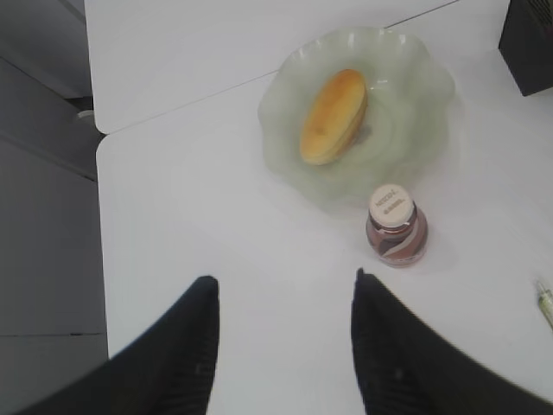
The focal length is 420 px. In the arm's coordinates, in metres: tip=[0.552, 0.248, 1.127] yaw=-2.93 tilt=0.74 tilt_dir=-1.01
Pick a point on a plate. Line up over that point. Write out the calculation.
Plate: at (415, 113)
Spot straight below the gripper: (381, 328)
Offset right in the picture ≈ 0.054 m
Offset up in the picture ≈ 0.238 m
Picture right, in the arm's axes = (cos(yaw), sin(yaw)) = (cos(-2.93), sin(-2.93)) = (-0.978, -0.210)
Picture up, in the arm's axes = (-sin(yaw), cos(yaw)) = (0.210, -0.978)
Move = offset right × picture right + offset up × picture up = 0.054 × (-0.978, -0.210) + 0.238 × (0.210, -0.978) = (-0.003, -0.244) m
Target = tip + move = (0.552, 0.248) + (-0.003, -0.244) = (0.549, 0.004) m
Distance to move = √((-0.003)² + (-0.244)²) = 0.244 m
Lined up to begin with (within 0.02 m)? 0.244 ≥ 0.02, so no
